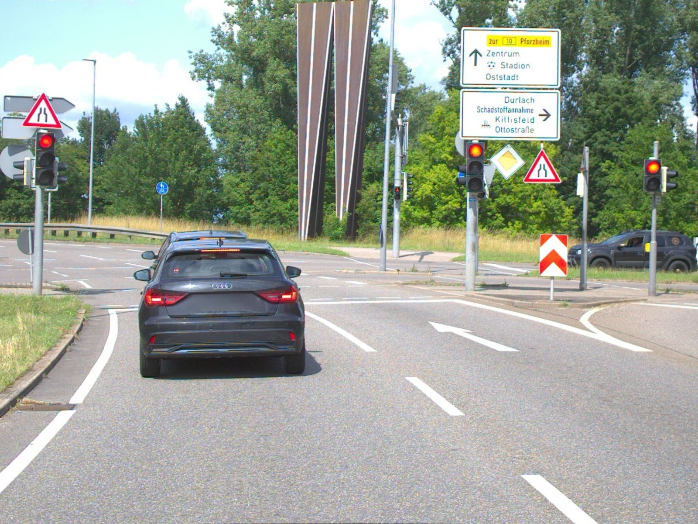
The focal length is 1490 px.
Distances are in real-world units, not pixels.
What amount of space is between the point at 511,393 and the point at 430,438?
3.25 metres

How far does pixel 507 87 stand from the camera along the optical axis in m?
33.4

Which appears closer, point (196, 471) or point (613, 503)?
point (613, 503)

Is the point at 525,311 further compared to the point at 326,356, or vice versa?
the point at 525,311

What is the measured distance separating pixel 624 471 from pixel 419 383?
521 cm

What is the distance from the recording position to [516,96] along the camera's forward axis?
3328cm

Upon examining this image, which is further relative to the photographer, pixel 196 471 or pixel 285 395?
pixel 285 395

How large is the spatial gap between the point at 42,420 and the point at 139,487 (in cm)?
328

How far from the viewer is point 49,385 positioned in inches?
577

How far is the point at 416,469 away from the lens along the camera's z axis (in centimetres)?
959

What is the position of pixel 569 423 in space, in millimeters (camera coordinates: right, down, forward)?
(1758, 1283, 11974)

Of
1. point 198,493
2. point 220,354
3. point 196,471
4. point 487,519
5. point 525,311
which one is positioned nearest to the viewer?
point 487,519

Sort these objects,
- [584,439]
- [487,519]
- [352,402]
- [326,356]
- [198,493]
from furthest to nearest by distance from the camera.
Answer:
1. [326,356]
2. [352,402]
3. [584,439]
4. [198,493]
5. [487,519]

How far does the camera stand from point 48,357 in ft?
53.7

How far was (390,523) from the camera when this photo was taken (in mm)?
7889

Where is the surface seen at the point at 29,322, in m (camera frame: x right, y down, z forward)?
(-4.42, 0.84, 20.64)

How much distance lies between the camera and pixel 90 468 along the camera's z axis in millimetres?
9678

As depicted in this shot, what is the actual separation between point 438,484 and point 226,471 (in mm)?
1406

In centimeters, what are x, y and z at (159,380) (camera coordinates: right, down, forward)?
(-193, 120, 1525)

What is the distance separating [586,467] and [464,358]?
25.4 ft

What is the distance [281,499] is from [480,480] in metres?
1.30

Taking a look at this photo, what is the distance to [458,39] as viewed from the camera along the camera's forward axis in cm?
3349

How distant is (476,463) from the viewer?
9820 millimetres
